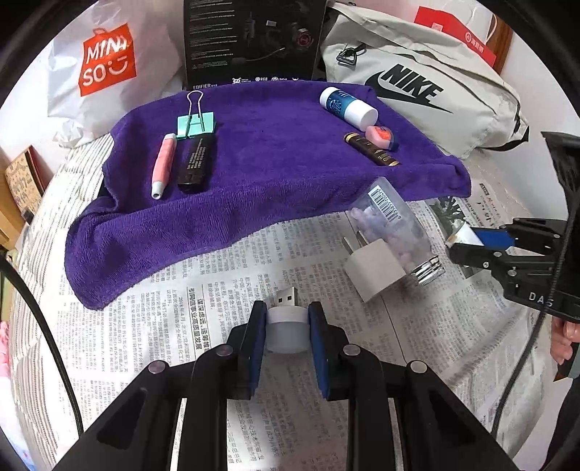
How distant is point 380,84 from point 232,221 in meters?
0.328

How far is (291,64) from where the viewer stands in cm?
26.8

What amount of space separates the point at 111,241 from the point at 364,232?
0.171m

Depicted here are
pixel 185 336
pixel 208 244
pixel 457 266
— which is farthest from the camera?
pixel 457 266

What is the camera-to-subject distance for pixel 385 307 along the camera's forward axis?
135 millimetres

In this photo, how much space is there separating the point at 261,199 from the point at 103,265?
0.110m

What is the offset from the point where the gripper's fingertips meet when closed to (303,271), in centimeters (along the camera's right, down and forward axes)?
(1.1, -2.2, 1.3)

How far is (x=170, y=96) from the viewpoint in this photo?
20.1 cm

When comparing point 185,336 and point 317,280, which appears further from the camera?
point 317,280

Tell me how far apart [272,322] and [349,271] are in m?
0.059

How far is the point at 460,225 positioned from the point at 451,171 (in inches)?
2.59

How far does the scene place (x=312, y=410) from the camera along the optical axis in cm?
9.8

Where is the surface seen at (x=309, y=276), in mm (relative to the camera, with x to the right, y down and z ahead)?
(15, 16, 142)

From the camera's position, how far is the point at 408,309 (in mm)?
135

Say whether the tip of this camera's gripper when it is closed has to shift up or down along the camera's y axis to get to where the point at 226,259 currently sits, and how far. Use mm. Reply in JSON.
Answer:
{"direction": "up", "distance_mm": 30}

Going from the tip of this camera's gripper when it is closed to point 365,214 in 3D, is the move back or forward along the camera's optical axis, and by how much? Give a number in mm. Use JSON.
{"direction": "forward", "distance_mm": 21}

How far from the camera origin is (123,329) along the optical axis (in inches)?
4.26

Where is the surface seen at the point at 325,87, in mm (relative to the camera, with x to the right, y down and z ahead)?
(56, -237, 254)

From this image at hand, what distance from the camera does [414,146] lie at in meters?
0.216

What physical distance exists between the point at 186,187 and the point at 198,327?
105 millimetres

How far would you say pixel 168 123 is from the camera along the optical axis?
206mm

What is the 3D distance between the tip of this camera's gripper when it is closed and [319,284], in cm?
2.7

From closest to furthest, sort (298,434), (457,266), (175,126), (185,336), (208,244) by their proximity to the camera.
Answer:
(298,434)
(185,336)
(208,244)
(457,266)
(175,126)

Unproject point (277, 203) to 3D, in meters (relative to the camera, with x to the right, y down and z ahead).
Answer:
(-0.006, -0.030, 0.139)

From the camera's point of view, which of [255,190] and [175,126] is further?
[175,126]

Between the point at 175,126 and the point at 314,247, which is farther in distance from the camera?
the point at 175,126

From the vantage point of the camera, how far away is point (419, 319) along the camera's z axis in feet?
0.431
